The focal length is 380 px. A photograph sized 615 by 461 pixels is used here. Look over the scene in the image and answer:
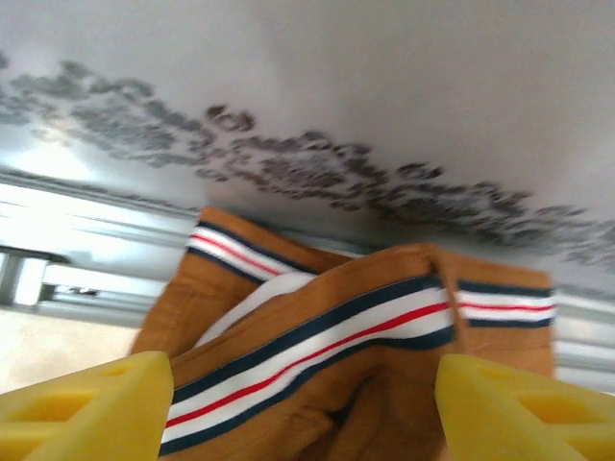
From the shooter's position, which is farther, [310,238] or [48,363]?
[310,238]

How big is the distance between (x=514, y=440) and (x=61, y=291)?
0.623 feet

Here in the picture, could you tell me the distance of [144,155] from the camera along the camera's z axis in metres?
0.137

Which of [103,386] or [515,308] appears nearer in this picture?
[103,386]

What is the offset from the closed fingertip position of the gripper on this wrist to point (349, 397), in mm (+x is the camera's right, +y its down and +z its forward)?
(19, 34, 64)

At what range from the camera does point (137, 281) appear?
0.615 ft

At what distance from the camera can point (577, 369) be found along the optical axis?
10.37 inches

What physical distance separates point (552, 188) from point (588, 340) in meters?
0.230

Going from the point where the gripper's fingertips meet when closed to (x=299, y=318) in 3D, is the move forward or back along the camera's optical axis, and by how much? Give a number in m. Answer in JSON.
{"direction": "forward", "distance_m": 0.063}

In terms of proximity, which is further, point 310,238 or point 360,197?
point 310,238

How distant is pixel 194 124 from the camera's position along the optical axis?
10.8 centimetres

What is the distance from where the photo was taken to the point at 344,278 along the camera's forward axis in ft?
0.520

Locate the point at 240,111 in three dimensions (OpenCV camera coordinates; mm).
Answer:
(-16, -31, 97)

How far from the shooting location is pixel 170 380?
94 millimetres

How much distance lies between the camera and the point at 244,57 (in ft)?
0.245

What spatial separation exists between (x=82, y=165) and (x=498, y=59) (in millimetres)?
158

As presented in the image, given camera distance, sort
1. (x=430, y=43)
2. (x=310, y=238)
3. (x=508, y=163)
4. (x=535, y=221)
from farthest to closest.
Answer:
(x=310, y=238)
(x=535, y=221)
(x=508, y=163)
(x=430, y=43)

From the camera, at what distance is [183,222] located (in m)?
0.199

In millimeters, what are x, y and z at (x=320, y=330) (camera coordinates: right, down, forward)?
(8, 39, 152)

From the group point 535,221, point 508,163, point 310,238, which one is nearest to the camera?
point 508,163

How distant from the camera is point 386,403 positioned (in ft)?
0.491

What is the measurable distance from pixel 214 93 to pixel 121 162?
0.252 ft

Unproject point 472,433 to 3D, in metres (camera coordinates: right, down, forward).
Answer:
(0.035, 0.041, 0.077)

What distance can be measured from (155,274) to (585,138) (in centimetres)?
18.0

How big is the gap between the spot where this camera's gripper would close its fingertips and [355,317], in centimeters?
5.8

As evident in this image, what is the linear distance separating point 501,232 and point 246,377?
0.422 feet

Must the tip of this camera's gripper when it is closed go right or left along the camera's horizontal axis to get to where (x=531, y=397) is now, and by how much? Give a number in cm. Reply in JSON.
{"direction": "right", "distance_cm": 4.3}
